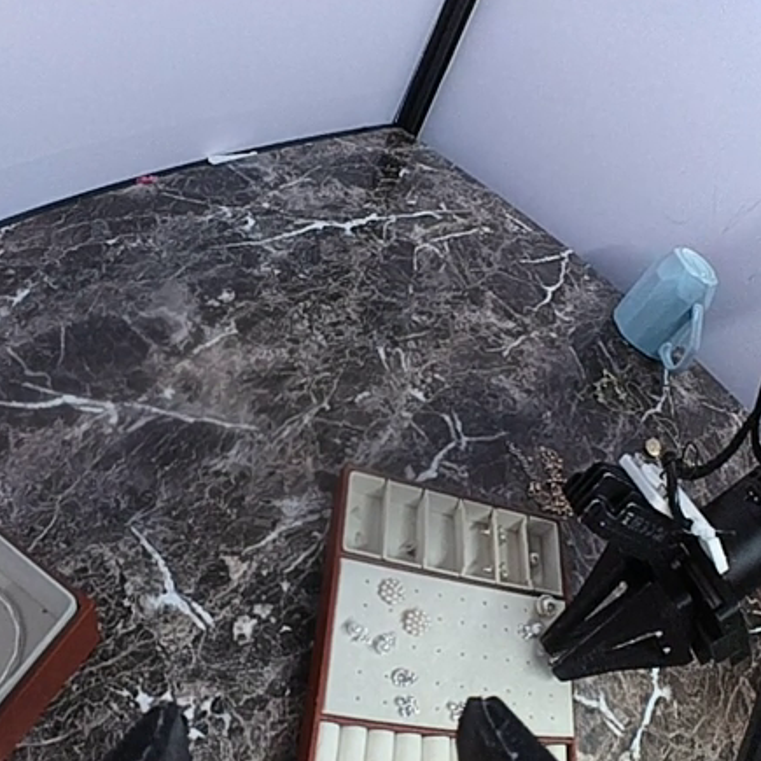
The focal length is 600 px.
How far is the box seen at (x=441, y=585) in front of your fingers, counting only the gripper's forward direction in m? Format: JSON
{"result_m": 0.20}
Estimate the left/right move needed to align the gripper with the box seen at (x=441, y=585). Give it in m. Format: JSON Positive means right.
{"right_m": 0.07}
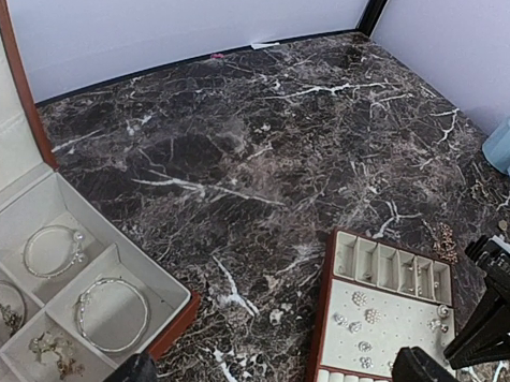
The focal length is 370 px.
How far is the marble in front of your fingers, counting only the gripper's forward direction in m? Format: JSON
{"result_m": 0.35}
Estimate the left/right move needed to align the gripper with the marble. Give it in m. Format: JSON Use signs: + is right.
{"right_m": -0.05}
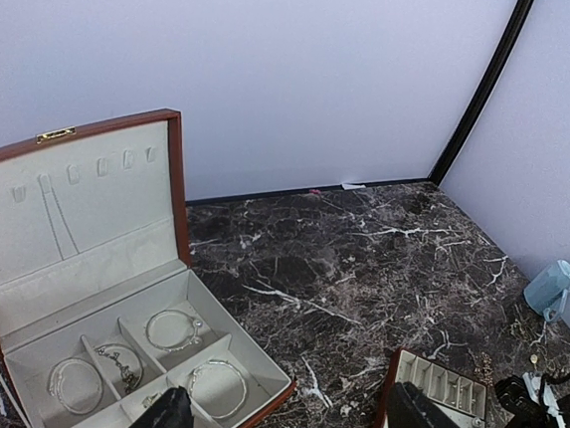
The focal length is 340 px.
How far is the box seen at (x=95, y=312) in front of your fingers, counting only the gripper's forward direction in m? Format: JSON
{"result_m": 0.17}
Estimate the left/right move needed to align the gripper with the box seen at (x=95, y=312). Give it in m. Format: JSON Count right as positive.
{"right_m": -0.19}
